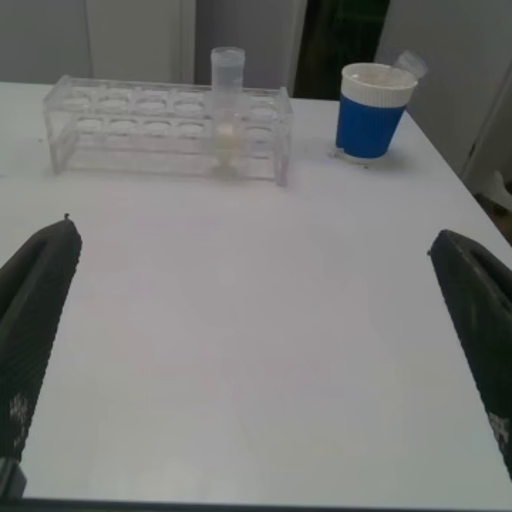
Q: Before I do anything, I need to know how wide the blue-and-white paper cup at 377,84 is. Tell me briefly.
A: About 2.5 in, judging by the image.
Q: How long is the blue-and-white paper cup at 377,84, as best you can tell? Tell me briefly.
A: Best guess, 4.0 in.
Q: what is distance of the blue-and-white paper cup at 377,84 to the camera
Tell me briefly.
A: I'd estimate 19.6 in.
